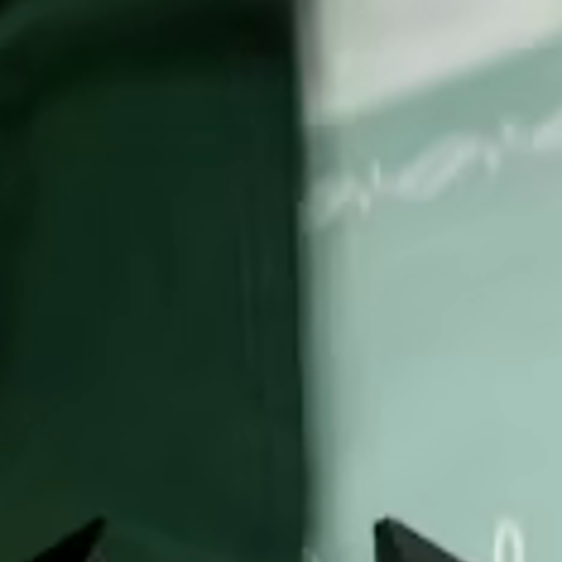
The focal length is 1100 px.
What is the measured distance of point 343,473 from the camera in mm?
299

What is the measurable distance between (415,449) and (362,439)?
0.016 m

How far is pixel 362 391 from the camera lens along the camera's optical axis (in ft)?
0.943

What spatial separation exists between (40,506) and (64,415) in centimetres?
4.5

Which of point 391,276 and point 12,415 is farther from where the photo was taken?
point 12,415

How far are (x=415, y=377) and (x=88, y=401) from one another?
126 mm

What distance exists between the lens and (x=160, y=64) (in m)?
0.300

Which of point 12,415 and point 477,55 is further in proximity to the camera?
point 12,415

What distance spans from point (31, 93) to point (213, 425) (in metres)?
0.115

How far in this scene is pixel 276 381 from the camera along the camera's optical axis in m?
0.305

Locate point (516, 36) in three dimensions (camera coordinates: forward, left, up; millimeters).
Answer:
(241, -50, 52)

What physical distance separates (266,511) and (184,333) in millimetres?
57

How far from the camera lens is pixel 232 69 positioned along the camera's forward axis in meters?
0.286

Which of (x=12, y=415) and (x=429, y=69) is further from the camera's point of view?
(x=12, y=415)

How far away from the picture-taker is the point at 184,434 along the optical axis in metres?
0.332

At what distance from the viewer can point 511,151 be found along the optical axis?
0.809ft

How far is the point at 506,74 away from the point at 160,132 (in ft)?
0.339

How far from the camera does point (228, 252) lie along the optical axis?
0.993 ft

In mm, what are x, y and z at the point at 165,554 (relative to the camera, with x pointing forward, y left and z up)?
(353, 38, -89)

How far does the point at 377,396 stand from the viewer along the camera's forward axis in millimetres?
285

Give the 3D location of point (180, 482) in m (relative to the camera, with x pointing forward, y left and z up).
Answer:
(0.340, 0.031, -0.063)
